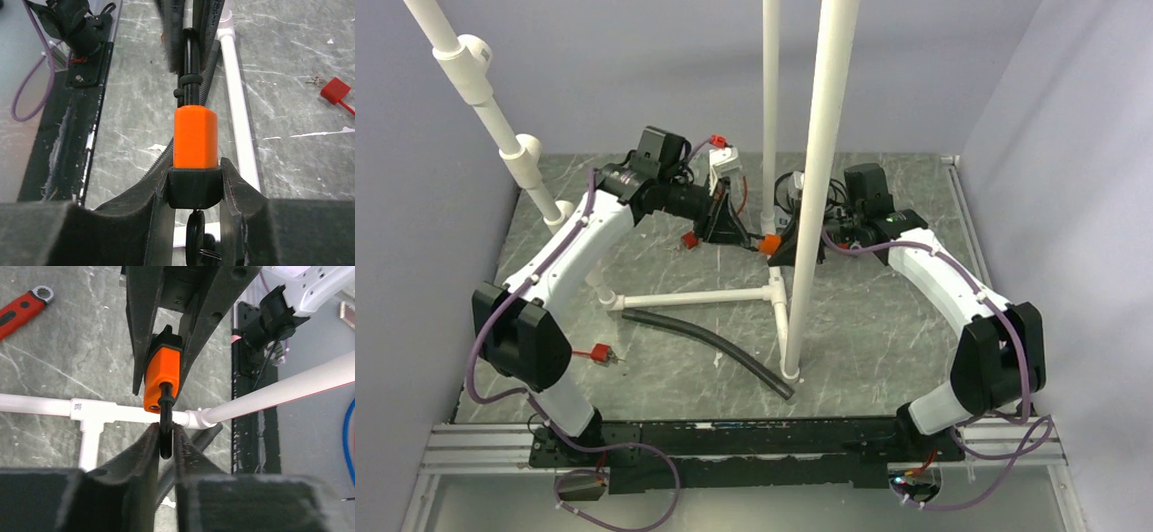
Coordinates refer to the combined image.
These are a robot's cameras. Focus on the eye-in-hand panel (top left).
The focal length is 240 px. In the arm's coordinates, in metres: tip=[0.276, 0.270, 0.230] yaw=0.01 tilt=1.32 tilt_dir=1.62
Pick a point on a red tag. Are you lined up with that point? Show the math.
Red tag: pixel (335, 88)
Spot straight below the gripper: (199, 162)
Offset right in the picture ≈ 0.176 m
Offset up in the picture ≈ 0.176 m
Picture right, in the arm's axes = (cos(yaw), sin(yaw)) = (cos(0.01), sin(0.01)) = (1.000, 0.010)
Picture up, in the arm's axes = (-sin(yaw), cos(yaw)) = (-0.010, 1.000)
Move = offset right × picture right + offset up × picture up = 0.176 × (1.000, 0.010) + 0.176 × (-0.010, 1.000) = (0.174, 0.178) m
Target = tip + move = (0.276, 0.270) + (0.174, 0.178) = (0.450, 0.448) m
Distance to move = √(0.174² + 0.178²) = 0.249 m
Lined up (within 0.02 m)? 0.249 ≥ 0.02, so no
